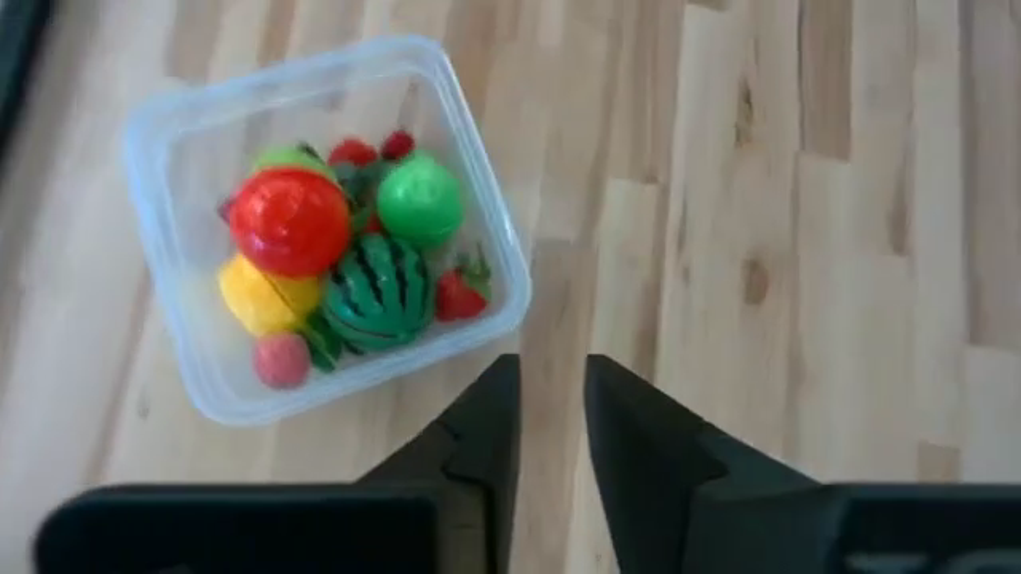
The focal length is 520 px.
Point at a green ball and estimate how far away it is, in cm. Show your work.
Location: (420, 206)
Edges: (390, 172), (452, 234)
Span in pixels = sqrt((452 - 390)^2 + (234 - 172)^2) = 88 px
True span: about 4.6 cm
Depth = focal length * true span / span in pixels = 520 * 4.6 / 88 = 27.2 cm
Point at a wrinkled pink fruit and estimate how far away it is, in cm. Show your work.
Location: (281, 351)
Edges: (254, 361), (310, 361)
Span in pixels = 310 - 254 = 56 px
True span: about 2.9 cm
Depth = focal length * true span / span in pixels = 520 * 2.9 / 56 = 26.9 cm
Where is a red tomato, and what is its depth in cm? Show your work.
Location: (289, 209)
Edges: (230, 222), (350, 222)
Span in pixels = 350 - 230 = 120 px
True span: about 5.3 cm
Depth = focal length * true span / span in pixels = 520 * 5.3 / 120 = 23.0 cm
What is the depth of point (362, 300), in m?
0.254
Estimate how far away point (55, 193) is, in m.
0.291
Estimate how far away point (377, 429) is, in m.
0.298
